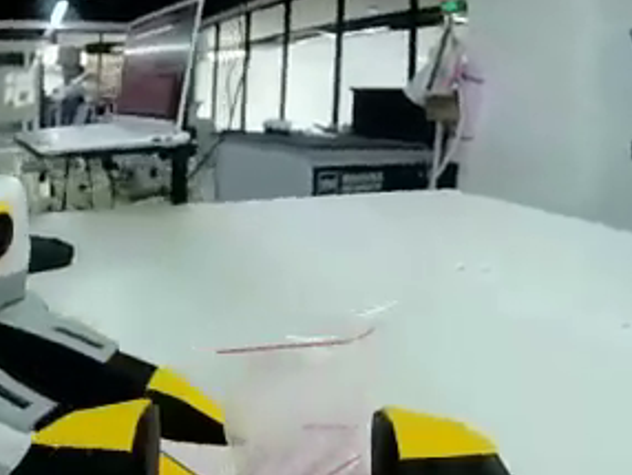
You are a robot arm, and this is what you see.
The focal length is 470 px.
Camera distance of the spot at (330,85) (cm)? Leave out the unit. 485.9
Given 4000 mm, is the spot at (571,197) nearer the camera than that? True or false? True
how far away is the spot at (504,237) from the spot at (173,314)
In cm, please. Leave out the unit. 62.8
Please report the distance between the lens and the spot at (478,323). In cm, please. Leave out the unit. 44.1
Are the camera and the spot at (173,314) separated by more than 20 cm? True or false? True
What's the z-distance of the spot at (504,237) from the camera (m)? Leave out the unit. 0.810
